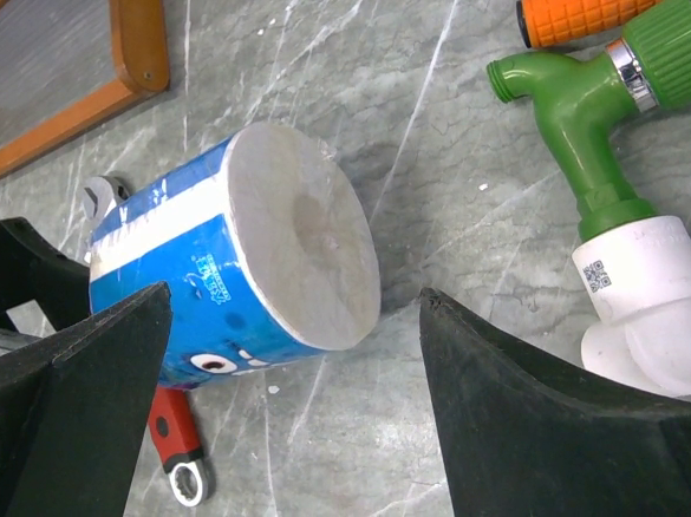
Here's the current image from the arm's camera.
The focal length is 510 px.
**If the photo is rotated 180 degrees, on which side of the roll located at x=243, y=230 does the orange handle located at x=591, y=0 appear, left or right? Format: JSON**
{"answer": "left"}

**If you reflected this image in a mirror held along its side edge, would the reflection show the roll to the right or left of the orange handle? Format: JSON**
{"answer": "right"}

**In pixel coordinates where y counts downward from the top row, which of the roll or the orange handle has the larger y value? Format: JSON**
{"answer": "the roll"}

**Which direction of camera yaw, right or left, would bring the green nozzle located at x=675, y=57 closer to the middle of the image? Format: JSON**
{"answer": "right"}

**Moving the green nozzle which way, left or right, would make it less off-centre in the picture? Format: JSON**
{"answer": "left"}

